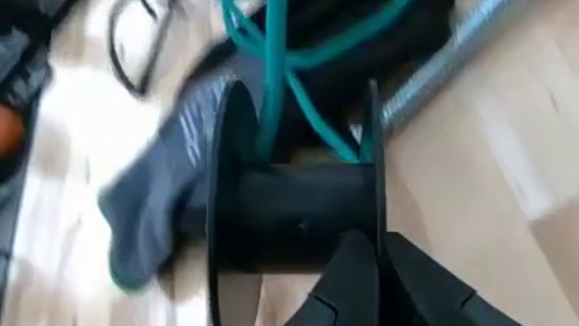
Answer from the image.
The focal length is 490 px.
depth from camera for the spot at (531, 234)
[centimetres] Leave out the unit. 16.0
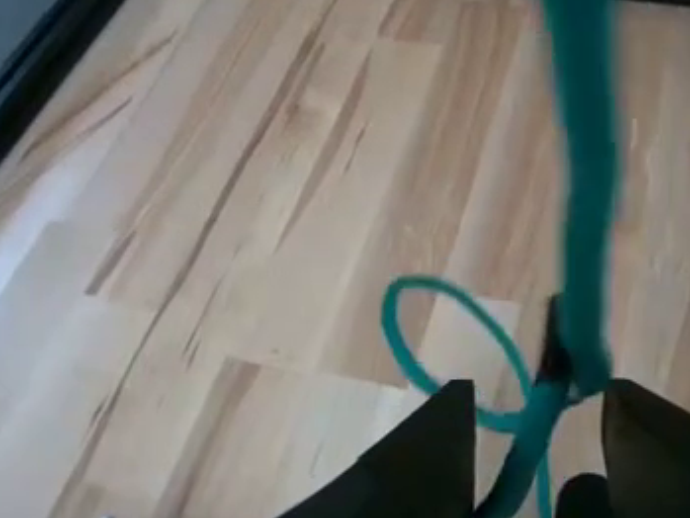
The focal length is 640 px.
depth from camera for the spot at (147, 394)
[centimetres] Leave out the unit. 30.9
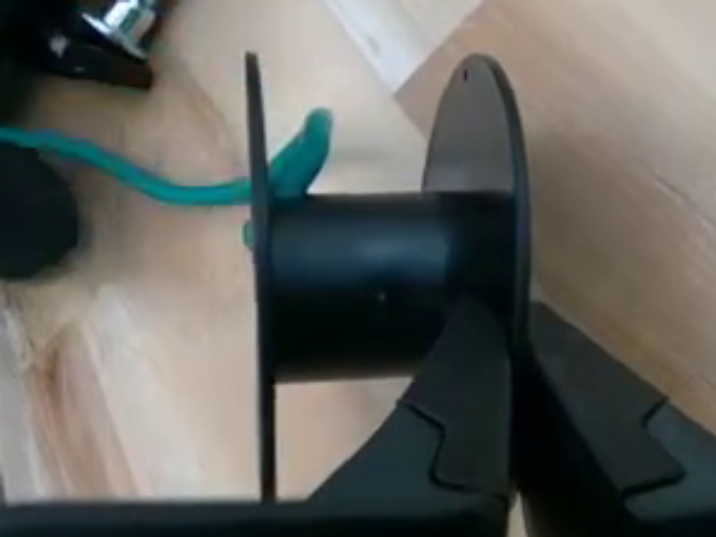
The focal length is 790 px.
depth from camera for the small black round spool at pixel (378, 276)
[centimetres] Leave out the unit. 11.2
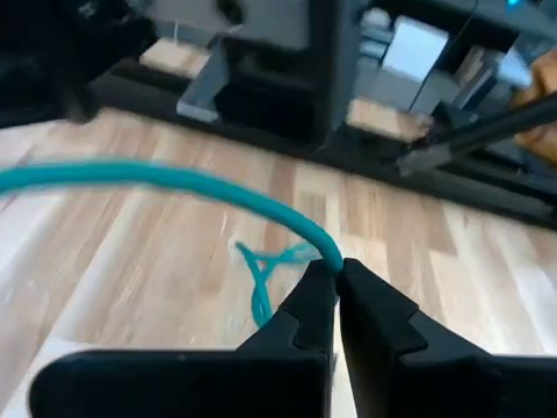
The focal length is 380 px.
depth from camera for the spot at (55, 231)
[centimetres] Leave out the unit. 25.9
